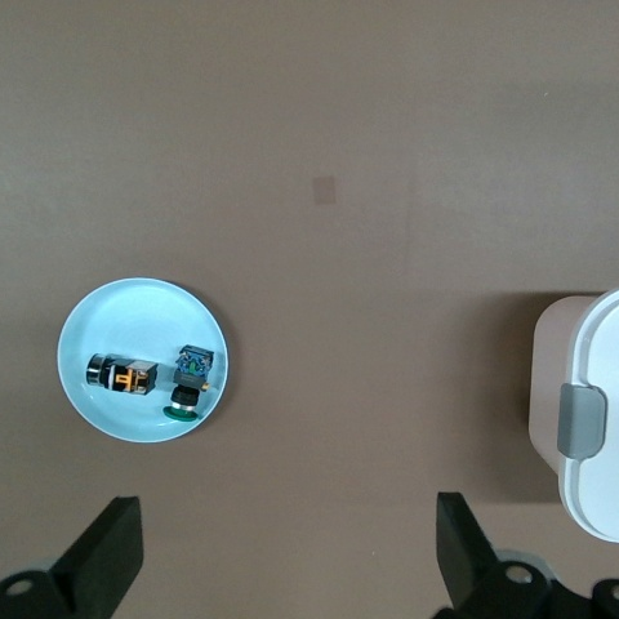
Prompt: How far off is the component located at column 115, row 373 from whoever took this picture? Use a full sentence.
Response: In camera coordinates, the component located at column 115, row 373 has a depth of 525 millimetres.

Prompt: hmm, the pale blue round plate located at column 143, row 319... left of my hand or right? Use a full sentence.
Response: The pale blue round plate is positioned to the gripper's left.

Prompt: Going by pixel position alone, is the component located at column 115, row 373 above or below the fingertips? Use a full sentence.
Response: The component located at column 115, row 373 appears above the fingertips in the image.

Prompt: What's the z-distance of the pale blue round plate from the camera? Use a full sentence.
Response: The pale blue round plate appears at a camera distance of 556 millimetres.

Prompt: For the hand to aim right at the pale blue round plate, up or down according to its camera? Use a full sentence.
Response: Pointing the TCP at the pale blue round plate means moving it in the image up.

